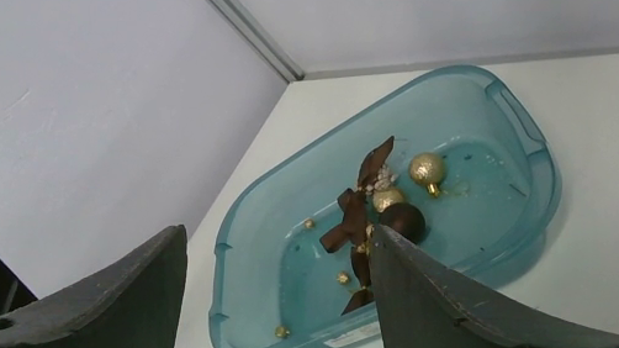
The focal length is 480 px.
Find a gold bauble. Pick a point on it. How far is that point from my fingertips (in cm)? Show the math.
Where the fingertips would meet: pixel (276, 236), depth ≈ 14.9 cm
Gold bauble: pixel (389, 196), depth ≈ 52.0 cm
Ahead = object depth − fingertip depth = 52.0 − 14.9 = 37.1 cm
Right of the fingertips ≈ 11.8 cm
Down from the fingertips ≈ -0.1 cm
Straight-line distance = √(ahead² + right² + down²) = √(37.1² + 11.8² + (-0.1)²) = 38.9 cm
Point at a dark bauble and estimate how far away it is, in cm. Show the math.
Location: (405, 219)
Edge pixels: (387, 209), (424, 231)
Apparent span = √((424 − 387)² + (231 − 209)²) = 43 px
Physical span ≈ 4.2 cm
Depth = focal length × physical span / apparent span = 480 × 4.2 / 43 = 46.9 cm
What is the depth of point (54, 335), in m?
0.07
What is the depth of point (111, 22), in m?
0.73
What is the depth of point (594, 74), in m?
0.48
